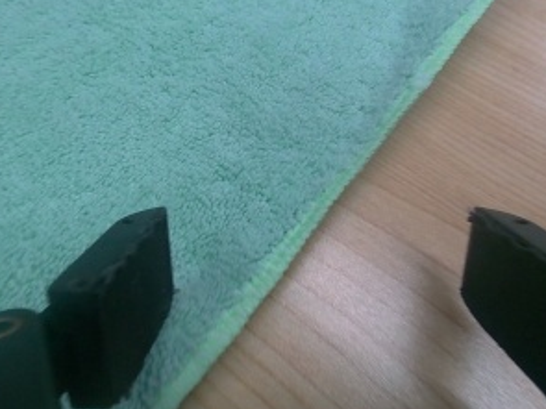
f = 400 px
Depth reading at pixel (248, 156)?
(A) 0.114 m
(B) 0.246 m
A
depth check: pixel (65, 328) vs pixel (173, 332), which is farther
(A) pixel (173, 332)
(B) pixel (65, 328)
A
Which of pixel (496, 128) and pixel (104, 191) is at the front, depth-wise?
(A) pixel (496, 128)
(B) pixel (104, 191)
B
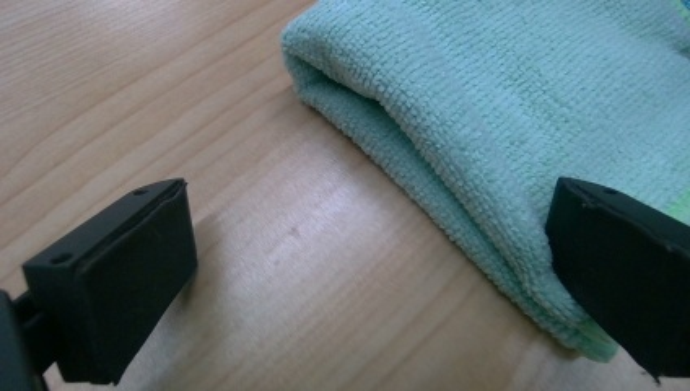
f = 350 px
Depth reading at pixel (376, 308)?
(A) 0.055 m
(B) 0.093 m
B
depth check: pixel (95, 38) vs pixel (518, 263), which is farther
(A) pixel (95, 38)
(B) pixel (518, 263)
A
